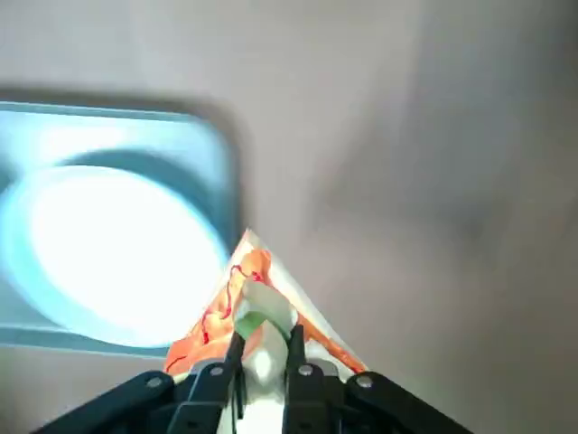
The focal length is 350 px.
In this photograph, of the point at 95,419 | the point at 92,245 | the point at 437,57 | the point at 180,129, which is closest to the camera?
the point at 95,419

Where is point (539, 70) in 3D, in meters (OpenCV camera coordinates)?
(0.165, -0.098, 0.229)

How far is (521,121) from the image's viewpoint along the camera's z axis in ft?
0.810

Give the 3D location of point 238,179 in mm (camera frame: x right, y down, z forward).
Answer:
(-41, -31, 277)

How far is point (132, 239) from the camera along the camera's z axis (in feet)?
0.942

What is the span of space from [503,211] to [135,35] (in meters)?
0.303

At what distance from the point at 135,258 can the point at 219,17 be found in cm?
19.8

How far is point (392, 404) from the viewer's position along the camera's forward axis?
9.2 cm

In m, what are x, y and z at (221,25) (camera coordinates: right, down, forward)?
(-0.044, -0.123, 0.222)

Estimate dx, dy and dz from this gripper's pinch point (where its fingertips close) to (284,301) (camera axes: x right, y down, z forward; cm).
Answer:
(0.6, -1.8, 0.0)

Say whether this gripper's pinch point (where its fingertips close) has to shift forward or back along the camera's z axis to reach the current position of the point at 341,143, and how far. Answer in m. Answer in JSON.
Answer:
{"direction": "forward", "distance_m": 0.103}

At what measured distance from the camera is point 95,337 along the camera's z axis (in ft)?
1.143

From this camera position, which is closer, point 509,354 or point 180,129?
point 180,129

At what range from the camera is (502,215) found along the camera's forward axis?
0.939ft

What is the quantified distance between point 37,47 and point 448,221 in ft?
1.075

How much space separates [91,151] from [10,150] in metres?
0.062

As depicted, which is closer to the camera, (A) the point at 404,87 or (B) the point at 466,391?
(A) the point at 404,87

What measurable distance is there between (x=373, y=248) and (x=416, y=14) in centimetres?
17.8

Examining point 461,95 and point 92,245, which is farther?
point 92,245

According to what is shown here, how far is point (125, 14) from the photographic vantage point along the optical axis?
0.220 meters

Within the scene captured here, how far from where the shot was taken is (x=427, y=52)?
0.226m

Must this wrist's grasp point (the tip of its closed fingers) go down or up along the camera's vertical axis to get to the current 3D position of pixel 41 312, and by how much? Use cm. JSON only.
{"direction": "down", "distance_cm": 3.5}

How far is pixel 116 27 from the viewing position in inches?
8.82

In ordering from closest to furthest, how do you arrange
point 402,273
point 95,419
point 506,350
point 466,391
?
point 95,419
point 402,273
point 506,350
point 466,391

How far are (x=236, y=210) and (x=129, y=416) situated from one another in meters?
0.207

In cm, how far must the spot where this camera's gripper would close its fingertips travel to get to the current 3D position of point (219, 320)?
2.5

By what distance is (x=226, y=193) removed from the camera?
281 millimetres
